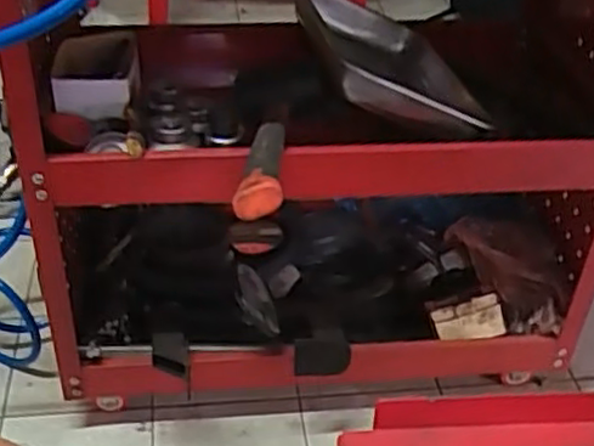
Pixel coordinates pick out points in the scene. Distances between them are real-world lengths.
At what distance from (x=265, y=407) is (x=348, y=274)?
0.235 m

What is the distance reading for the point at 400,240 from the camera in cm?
120.5

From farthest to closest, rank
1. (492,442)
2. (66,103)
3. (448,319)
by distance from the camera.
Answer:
1. (448,319)
2. (66,103)
3. (492,442)

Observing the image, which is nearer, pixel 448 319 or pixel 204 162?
pixel 204 162

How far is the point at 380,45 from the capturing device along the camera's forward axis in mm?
1114

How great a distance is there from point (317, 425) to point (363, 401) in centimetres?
7.6

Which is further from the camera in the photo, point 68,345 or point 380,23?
point 380,23

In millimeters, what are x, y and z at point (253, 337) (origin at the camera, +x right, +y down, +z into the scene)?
(-57, 149, 1052)

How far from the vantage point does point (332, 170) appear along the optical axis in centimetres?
86.3

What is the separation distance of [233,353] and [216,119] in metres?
0.302

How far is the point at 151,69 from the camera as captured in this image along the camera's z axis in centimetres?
124.7

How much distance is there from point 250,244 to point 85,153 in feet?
1.680

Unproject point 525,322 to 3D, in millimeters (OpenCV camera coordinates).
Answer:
(298, 130, 1052)

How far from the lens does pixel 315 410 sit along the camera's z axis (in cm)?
110.8

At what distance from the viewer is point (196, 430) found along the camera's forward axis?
1.054 metres

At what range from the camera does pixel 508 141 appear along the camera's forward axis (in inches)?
34.98

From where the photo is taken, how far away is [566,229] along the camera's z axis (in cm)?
109.0

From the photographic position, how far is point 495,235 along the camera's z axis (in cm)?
110.2

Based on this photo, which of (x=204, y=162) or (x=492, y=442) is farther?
(x=204, y=162)

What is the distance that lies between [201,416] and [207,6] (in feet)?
5.285

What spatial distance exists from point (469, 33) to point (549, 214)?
0.266 m

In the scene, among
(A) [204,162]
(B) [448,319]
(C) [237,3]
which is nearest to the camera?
(A) [204,162]

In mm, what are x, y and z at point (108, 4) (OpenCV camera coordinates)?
(-494, -572, 2170)
